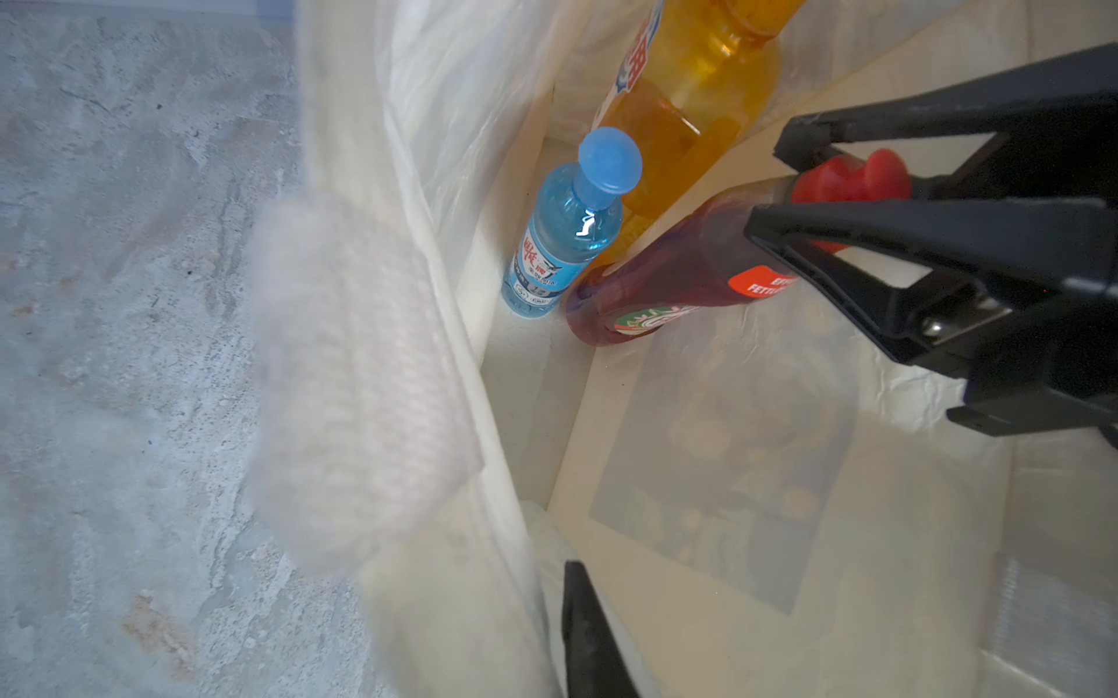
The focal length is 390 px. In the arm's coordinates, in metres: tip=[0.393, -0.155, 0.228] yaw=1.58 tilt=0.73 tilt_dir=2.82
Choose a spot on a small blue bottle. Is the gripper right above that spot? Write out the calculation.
Small blue bottle: pixel (572, 231)
Where the gripper would land: (473, 490)
Error right in the image ≈ 0.035 m
Error up in the image ≈ 0.135 m
Image right, in the arm's axes = (cos(yaw), sin(yaw)) = (cos(1.58), sin(1.58)) = (-0.009, 1.000)
Image up, in the arm's axes = (-sin(yaw), cos(yaw)) = (-1.000, -0.009)
Move = error right · image right + error up · image up = 0.035 · (-0.009, 1.000) + 0.135 · (-1.000, -0.009) = (-0.135, 0.034) m
New position = tip + move = (0.393, -0.155) + (-0.135, 0.034) = (0.258, -0.121) m
Length of the move = √((-0.135)² + 0.034²) = 0.139 m
Lined up (within 0.02 m)? 0.139 ≥ 0.02, so no
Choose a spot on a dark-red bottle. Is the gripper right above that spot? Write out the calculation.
Dark-red bottle: pixel (700, 267)
Where the gripper would land: (473, 490)
Error right in the image ≈ 0.084 m
Error up in the image ≈ 0.104 m
Image right, in the arm's axes = (cos(yaw), sin(yaw)) = (cos(1.58), sin(1.58)) = (-0.009, 1.000)
Image up, in the arm's axes = (-sin(yaw), cos(yaw)) = (-1.000, -0.009)
Move = error right · image right + error up · image up = 0.084 · (-0.009, 1.000) + 0.104 · (-1.000, -0.009) = (-0.105, 0.083) m
New position = tip + move = (0.393, -0.155) + (-0.105, 0.083) = (0.288, -0.072) m
Length of the move = √((-0.105)² + 0.083²) = 0.134 m
Lined up (within 0.02 m)? 0.134 ≥ 0.02, so no
